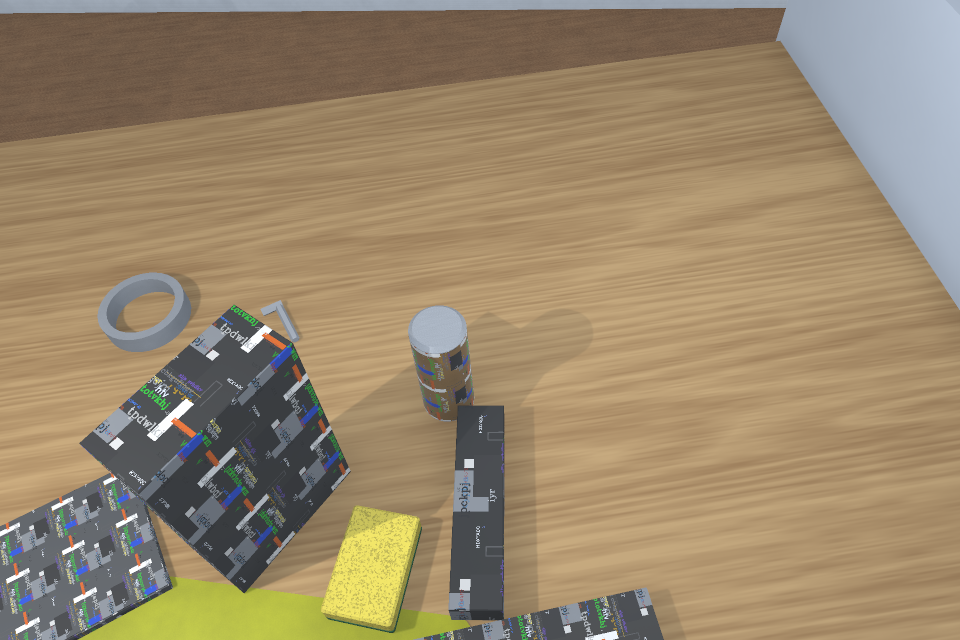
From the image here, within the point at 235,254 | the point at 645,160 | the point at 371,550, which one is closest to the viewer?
the point at 371,550

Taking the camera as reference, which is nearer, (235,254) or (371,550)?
(371,550)

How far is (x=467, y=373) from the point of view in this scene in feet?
2.312

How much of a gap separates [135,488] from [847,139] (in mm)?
928

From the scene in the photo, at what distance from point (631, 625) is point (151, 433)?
1.332 feet

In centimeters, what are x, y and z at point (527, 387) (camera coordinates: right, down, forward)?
(5.0, 7.1, 77.5)

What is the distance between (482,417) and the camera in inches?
28.26

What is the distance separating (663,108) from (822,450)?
529 mm

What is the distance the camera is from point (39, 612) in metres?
0.651

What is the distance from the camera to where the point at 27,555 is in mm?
682

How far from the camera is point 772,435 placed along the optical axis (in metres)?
0.730

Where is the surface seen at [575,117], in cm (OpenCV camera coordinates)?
(13.3, -28.1, 102.6)

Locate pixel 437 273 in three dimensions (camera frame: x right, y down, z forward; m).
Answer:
(-0.050, -0.055, 0.873)

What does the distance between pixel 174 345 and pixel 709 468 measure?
58.8 cm

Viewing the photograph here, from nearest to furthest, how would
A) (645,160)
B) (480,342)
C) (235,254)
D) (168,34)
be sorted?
1. (480,342)
2. (235,254)
3. (645,160)
4. (168,34)

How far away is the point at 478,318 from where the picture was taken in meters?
0.831

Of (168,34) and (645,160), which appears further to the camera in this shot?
(168,34)

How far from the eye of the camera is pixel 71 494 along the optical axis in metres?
0.716

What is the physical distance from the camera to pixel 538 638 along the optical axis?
0.610 m

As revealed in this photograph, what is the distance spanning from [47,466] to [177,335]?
18.5 cm

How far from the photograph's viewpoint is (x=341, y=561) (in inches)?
25.57

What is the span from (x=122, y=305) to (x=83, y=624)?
1.194 feet

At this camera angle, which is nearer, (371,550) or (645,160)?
(371,550)
